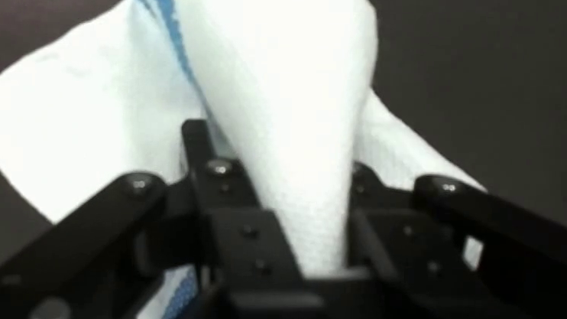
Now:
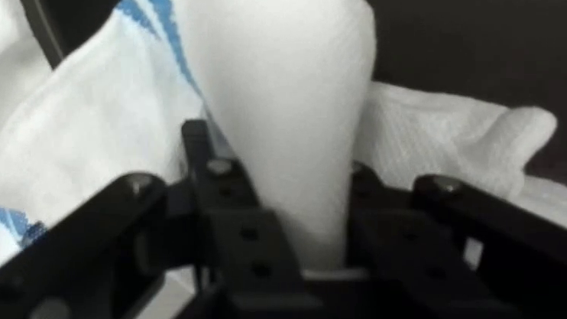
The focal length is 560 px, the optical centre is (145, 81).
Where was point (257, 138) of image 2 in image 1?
moved
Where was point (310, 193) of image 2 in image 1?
moved
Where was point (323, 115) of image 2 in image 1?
moved
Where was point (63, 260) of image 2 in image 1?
on the gripper
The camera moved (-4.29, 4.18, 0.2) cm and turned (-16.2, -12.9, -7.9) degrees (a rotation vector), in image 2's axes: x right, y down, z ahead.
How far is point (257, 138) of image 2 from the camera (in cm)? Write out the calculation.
In image 1: it moved, so can't triangulate
Depth ≈ 12.9 cm
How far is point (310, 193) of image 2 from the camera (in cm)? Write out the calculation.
In image 1: it moved, so can't triangulate
Depth ≈ 12.2 cm
